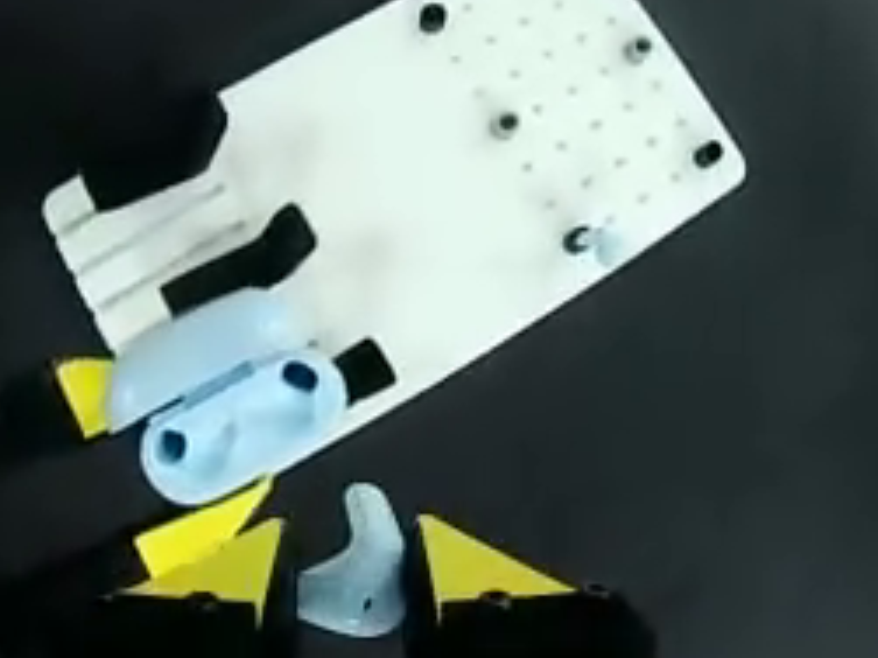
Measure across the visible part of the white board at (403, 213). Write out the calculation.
Real span ≈ 15.5 cm
Edges: (309, 51), (483, 351)
Apparent span = √((483 − 309)² + (351 − 51)²) = 347 px
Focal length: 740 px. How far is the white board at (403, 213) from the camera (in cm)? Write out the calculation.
Depth = focal length × real span ÷ apparent span = 740 × 15.5 ÷ 347 = 33.1 cm
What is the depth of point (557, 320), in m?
0.321
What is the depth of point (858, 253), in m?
0.331
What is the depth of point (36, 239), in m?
0.320
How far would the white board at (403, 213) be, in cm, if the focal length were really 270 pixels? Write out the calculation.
Depth = focal length × real span ÷ apparent span = 270 × 15.5 ÷ 347 = 12.1 cm
